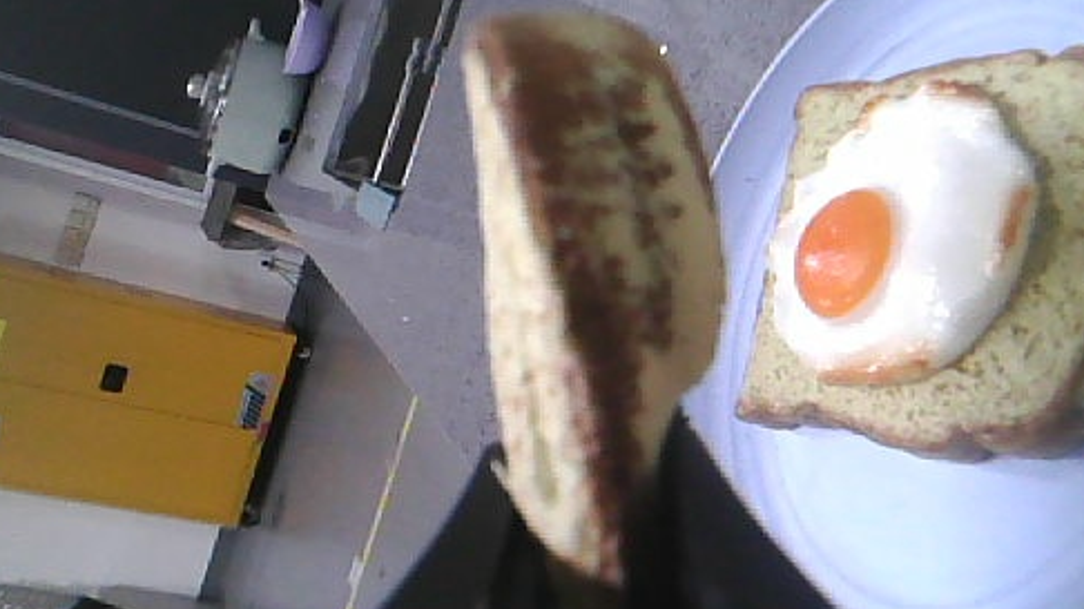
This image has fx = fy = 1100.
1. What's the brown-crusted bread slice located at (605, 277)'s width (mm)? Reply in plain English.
The physical width of the brown-crusted bread slice located at (605, 277) comes out to 21 mm.
